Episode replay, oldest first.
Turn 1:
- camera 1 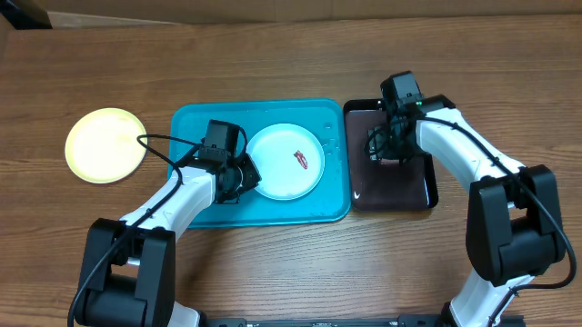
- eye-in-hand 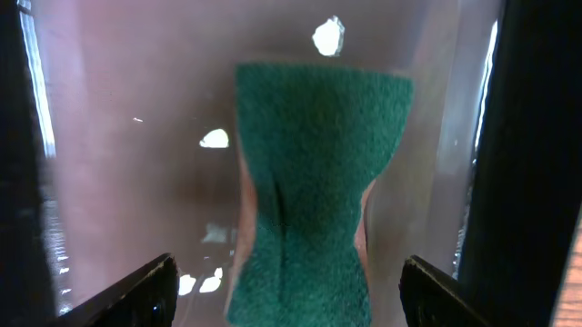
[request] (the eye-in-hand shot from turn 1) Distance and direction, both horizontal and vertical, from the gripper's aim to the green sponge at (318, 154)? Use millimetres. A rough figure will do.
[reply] 9 mm right / 37 mm up
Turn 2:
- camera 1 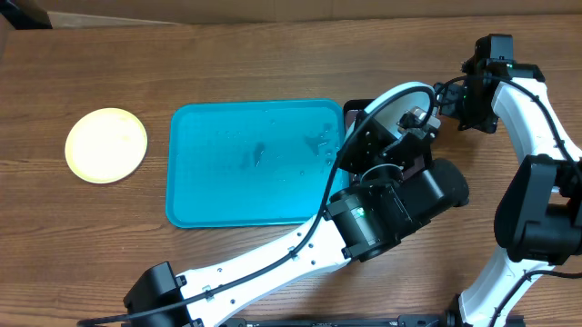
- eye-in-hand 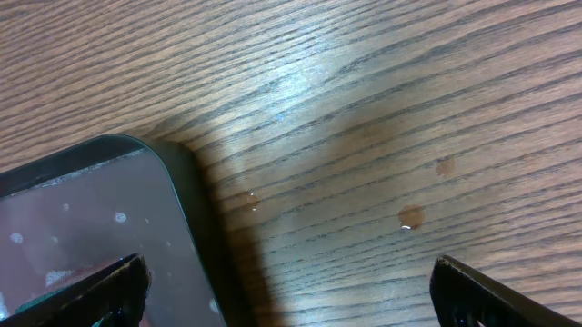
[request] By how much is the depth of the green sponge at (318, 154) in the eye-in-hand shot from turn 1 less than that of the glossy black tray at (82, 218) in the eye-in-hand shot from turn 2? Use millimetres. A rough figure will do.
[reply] 91 mm
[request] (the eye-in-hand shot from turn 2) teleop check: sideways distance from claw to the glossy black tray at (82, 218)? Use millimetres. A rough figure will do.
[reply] 126 mm left
